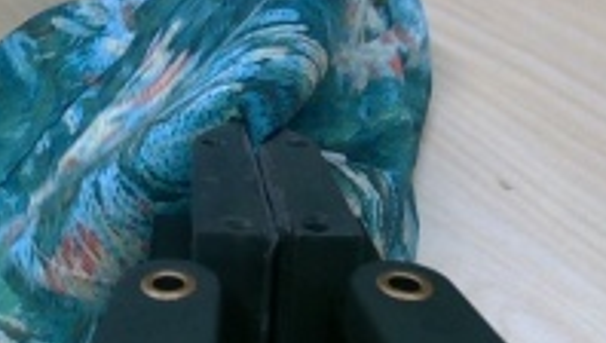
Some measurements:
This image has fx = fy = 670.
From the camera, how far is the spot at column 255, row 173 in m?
0.096 m
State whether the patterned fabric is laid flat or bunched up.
Bunched up
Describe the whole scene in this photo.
A black gripper reaches in from the bottom edge, with its two fingers over a teal and blue fabric that has white and reddish painterly markings. The fabric lies crumpled on a pale surface with a light wood-like grain, which is otherwise mostly bare on the right.
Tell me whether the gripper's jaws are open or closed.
Closed, or very nearly so
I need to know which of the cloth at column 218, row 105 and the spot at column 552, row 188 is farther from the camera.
the spot at column 552, row 188
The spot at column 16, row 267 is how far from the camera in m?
0.206 m
